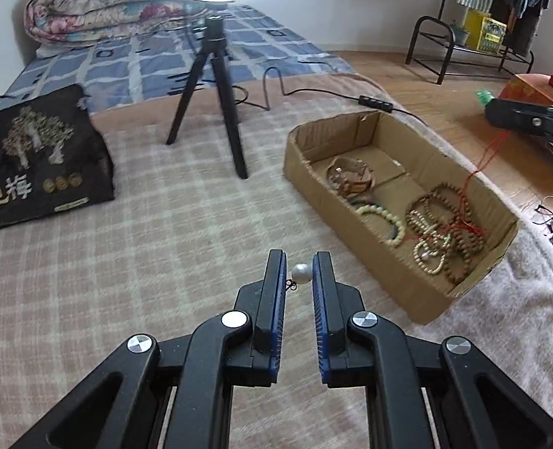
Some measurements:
From the viewpoint of this photo, pixel (140, 300) is 263 mm away.
Straight-line distance, pixel (371, 20) to pixel (155, 278): 2059 mm.
By my estimate, pixel (157, 92) is 557 mm from the camera.
From the viewpoint of this photo, pixel (371, 187) is 352 mm away.
Looking at pixel (61, 260) and pixel (371, 20), the one further back is pixel (371, 20).
